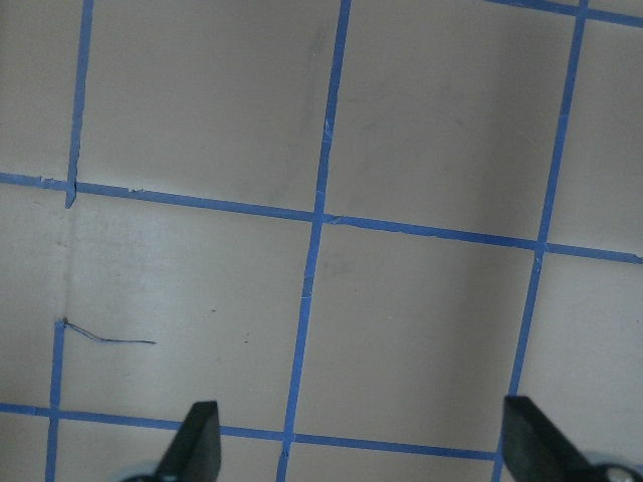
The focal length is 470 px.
**Question:** does the camera sit more than 30 cm from the point at (244, 67)
**Answer:** yes

**Question:** Give me the depth of the point at (179, 296). In cm, please. Digits only.
**Answer:** 48.4

**Question:** What's the spatial distance between the point at (156, 268) and the point at (79, 34)? In cm, please. Digits only.
**Answer:** 23.8

**Question:** Distance of the point at (357, 69) from the lens? In cm, please. Digits only.
**Answer:** 46.6

**Question:** Please tell me the depth of the point at (79, 34) as seen from the camera. In cm, please. Digits only.
**Answer:** 44.8

**Question:** What's the straight distance from the point at (348, 193) over to the point at (387, 130)? In cm, please. Digits only.
**Answer:** 7.5

